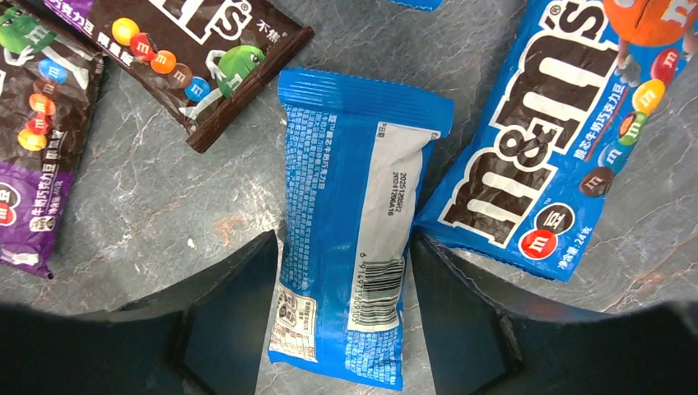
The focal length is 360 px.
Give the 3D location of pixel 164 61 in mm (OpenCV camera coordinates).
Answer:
(-65, -49, 126)

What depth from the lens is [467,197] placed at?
13.0 centimetres

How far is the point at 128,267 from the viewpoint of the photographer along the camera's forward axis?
17.2 centimetres

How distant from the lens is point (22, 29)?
0.13 m

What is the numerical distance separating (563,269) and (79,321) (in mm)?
146

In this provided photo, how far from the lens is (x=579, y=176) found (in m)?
0.12

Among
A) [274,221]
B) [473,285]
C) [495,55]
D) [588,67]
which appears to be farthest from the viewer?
[274,221]

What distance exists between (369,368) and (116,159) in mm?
144

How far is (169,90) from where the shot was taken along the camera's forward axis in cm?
12.9

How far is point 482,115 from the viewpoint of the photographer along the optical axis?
127 mm

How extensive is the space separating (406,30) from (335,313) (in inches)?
4.40

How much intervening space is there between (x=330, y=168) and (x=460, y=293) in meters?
0.06

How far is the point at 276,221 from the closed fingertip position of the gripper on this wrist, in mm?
32

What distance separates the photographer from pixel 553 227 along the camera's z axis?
0.13 meters

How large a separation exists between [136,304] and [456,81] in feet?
0.41

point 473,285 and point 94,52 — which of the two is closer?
point 473,285

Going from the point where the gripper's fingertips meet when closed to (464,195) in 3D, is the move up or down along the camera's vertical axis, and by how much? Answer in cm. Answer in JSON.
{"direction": "up", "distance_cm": 1.8}

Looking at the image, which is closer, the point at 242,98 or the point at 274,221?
the point at 242,98

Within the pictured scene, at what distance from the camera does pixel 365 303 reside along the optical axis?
137mm

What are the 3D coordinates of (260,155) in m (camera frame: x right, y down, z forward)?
(-0.037, -0.018, 0.151)

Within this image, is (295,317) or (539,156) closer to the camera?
(539,156)

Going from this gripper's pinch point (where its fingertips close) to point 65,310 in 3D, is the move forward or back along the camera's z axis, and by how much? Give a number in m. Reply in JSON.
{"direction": "forward", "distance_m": 0.033}

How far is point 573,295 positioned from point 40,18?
235 millimetres

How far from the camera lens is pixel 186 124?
135 millimetres

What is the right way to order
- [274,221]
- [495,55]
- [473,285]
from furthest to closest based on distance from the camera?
[274,221], [495,55], [473,285]

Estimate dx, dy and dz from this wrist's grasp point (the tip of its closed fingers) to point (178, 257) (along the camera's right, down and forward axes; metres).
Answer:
(-0.079, 0.011, 0.019)

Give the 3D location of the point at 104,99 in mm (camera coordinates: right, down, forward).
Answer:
(-105, -43, 153)
